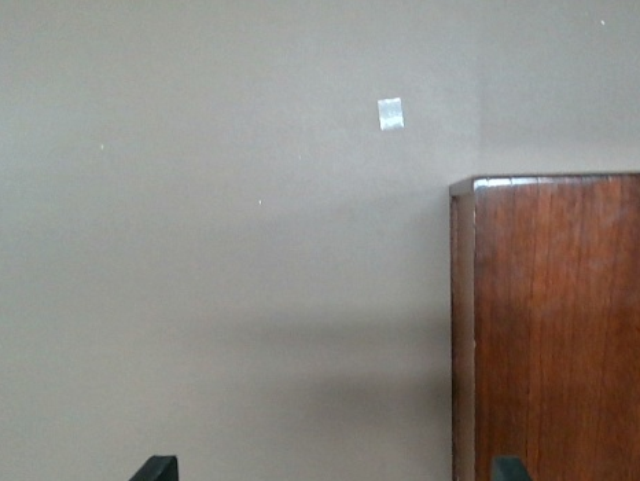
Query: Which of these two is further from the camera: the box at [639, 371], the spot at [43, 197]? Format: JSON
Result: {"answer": "spot at [43, 197]"}
